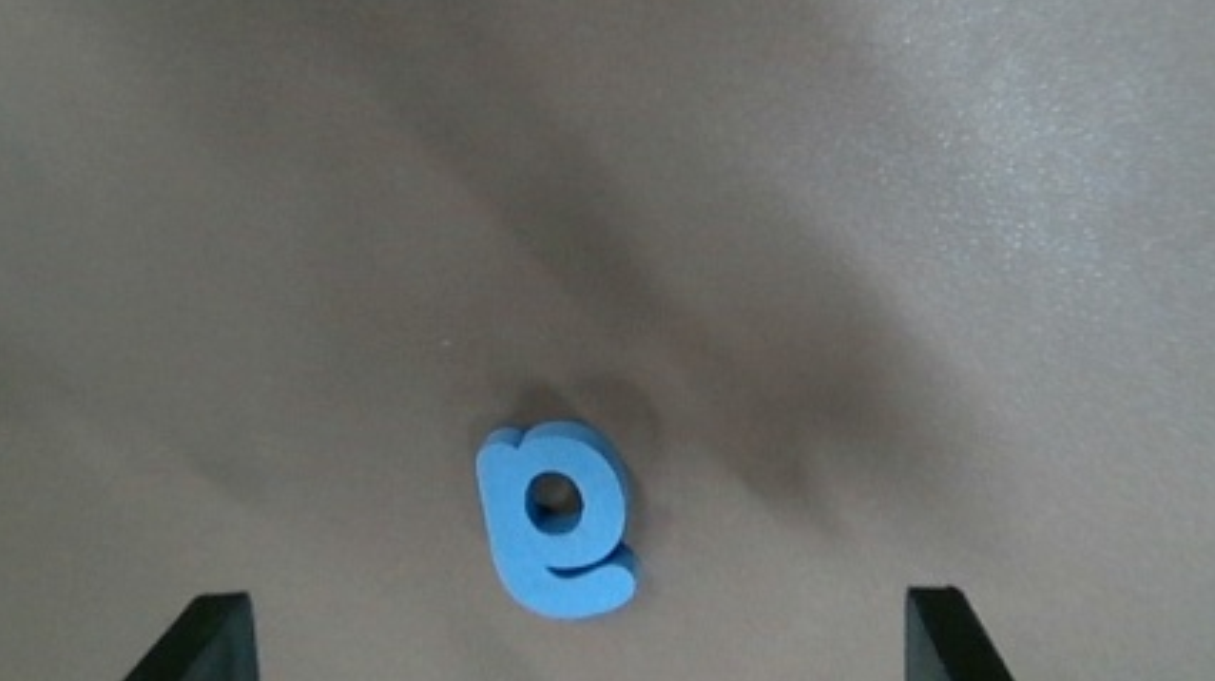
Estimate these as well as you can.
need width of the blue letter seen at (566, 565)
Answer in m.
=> Approximately 0.023 m
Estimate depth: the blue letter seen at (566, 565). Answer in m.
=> Approximately 0.183 m
